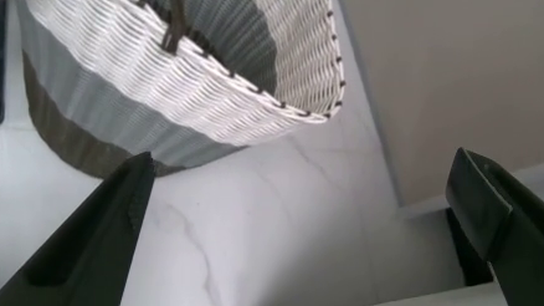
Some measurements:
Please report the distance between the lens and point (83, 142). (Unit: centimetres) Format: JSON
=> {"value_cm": 64}
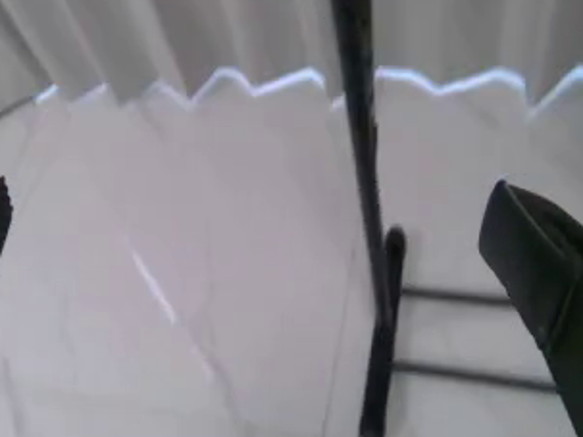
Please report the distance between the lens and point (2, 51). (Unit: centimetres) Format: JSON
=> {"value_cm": 147}
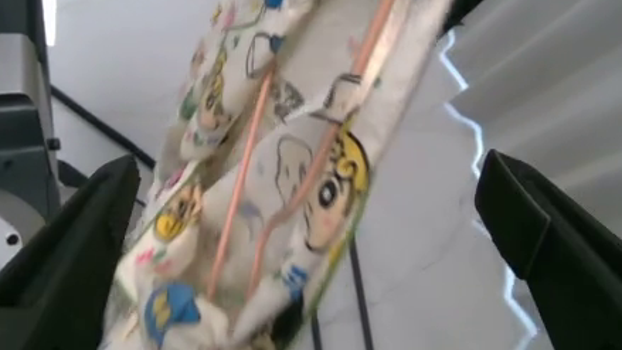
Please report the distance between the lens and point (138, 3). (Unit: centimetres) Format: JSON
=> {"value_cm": 122}
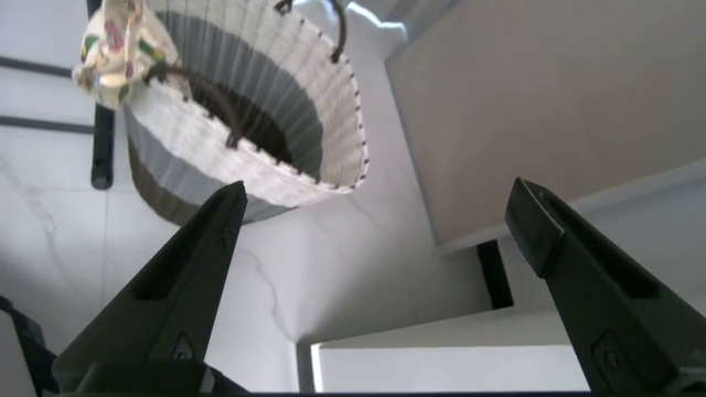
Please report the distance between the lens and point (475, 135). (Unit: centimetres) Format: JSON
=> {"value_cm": 115}
